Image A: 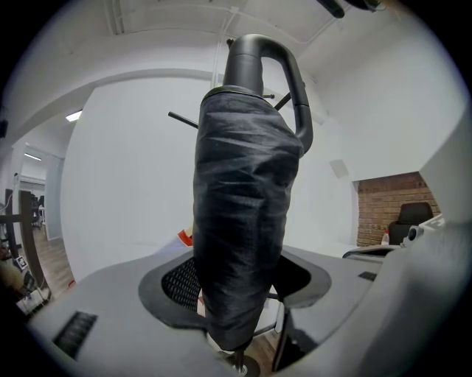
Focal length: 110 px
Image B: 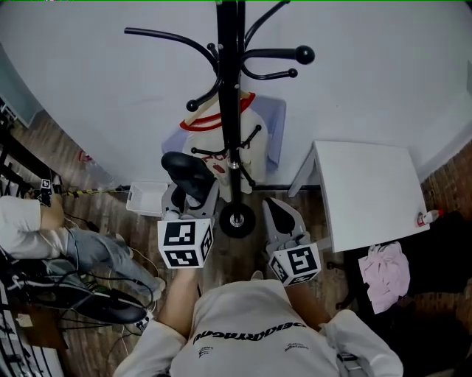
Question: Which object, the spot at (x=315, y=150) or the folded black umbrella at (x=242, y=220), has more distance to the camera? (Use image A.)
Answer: the spot at (x=315, y=150)

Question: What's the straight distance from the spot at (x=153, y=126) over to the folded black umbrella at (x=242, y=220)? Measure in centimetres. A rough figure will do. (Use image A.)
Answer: about 75cm

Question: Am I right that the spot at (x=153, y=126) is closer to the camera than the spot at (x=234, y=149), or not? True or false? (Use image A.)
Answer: false

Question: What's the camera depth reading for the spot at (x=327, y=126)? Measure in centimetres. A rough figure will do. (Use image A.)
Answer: about 106cm

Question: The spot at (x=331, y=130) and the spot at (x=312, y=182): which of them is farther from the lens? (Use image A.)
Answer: the spot at (x=331, y=130)

